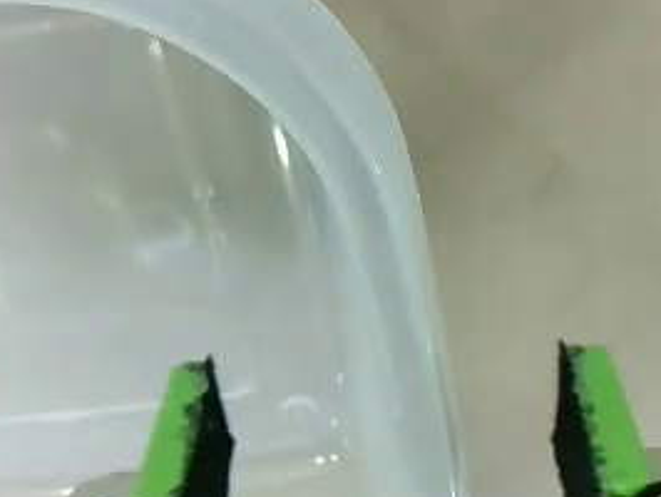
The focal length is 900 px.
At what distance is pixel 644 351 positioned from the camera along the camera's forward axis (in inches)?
9.30

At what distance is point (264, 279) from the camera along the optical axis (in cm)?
21.6

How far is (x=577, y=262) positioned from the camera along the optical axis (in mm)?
216

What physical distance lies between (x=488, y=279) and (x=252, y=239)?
0.06m

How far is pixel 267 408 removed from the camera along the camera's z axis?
24.4cm

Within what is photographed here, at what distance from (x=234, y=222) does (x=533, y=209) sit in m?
0.07

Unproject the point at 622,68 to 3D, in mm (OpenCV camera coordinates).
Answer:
(63, -38, 184)

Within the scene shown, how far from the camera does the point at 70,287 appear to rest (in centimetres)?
21.8

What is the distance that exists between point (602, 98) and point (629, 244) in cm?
4.3

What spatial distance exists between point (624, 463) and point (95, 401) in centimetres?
16.8

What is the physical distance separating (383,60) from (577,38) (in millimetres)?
41

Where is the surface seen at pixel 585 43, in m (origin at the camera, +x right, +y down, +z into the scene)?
(0.053, -0.043, 0.181)

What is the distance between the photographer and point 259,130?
0.628 feet

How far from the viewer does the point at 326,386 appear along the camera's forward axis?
240 millimetres

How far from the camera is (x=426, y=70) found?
185 mm

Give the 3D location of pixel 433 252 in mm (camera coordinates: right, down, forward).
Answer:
(24, 1, 214)

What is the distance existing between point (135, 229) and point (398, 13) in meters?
0.08

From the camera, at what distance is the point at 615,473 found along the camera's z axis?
0.11m
